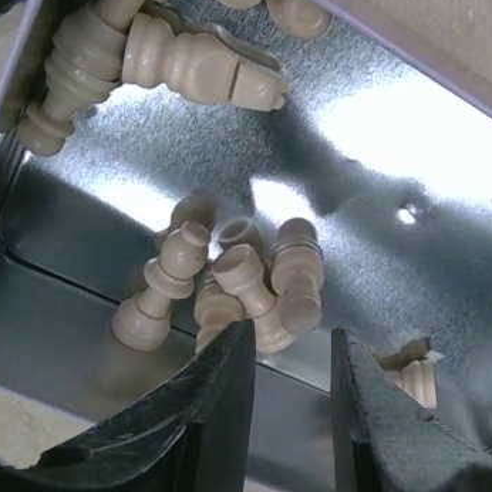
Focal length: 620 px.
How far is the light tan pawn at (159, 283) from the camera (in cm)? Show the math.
Actual size ≈ 1.3 cm
Endpoints: (144, 274), (183, 297)
Size in the image = √((183 - 144)² + (297 - 274)²) = 45 px
Depth = focal length · actual size / size in the image = 620 · 1.3 / 45 = 17.9 cm
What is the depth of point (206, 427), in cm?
8.5
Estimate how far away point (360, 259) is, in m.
0.191
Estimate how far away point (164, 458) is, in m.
0.070
